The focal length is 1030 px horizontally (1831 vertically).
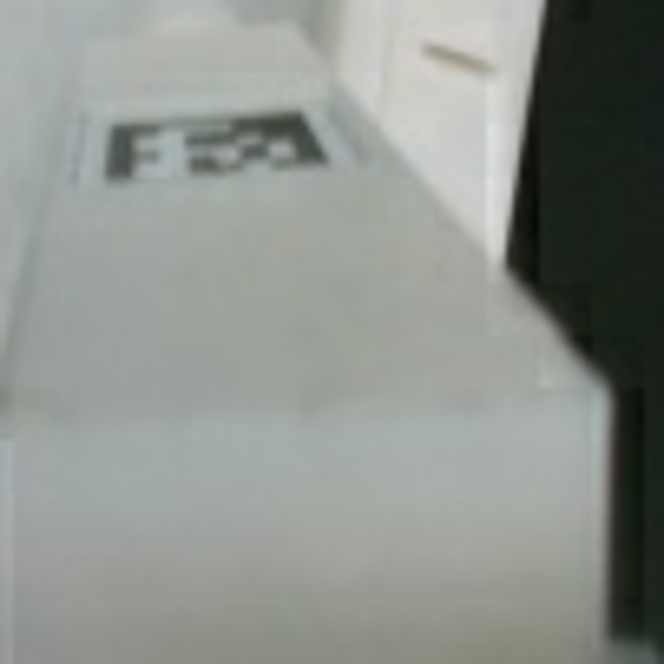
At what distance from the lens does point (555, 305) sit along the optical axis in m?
0.19

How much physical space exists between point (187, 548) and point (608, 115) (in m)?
0.14

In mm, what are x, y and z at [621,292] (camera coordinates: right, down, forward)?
(51, -4, 195)

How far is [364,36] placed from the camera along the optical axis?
15.4cm

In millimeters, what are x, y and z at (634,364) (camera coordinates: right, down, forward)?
(54, 3, 198)

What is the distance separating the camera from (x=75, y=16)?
17.1cm

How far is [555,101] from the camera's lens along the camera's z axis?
0.19 m

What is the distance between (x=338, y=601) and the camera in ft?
0.20

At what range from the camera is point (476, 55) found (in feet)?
0.51

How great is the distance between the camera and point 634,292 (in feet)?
0.64

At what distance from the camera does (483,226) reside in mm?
160

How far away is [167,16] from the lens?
0.17 m

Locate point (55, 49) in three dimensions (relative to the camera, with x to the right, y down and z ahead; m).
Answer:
(-0.047, -0.027, 0.171)
